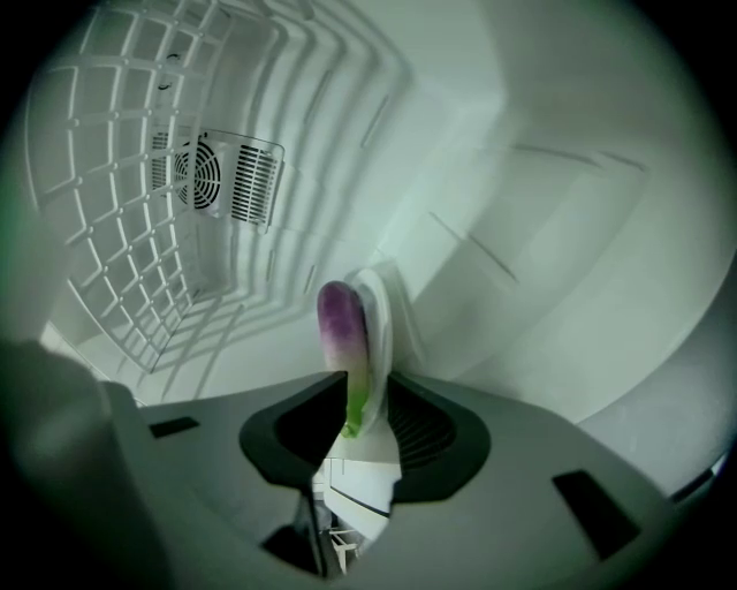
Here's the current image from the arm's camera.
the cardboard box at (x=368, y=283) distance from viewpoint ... no cardboard box in this image
point (x=302, y=266) vs point (x=484, y=235) depth delta ... 148 mm
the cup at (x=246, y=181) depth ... no cup in this image
dist point (x=344, y=242) to point (x=382, y=143) ... 118 mm
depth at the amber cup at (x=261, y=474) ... amber cup not found
